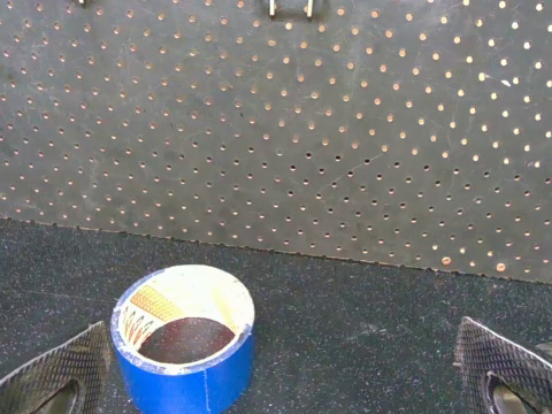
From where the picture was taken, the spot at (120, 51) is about 32.0cm away.
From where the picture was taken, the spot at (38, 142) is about 36.5cm away.
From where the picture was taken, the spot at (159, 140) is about 34.8cm away.
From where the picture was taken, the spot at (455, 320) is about 31.0cm away.
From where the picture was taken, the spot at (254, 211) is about 36.5cm away.
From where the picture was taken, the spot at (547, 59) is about 27.7cm away.
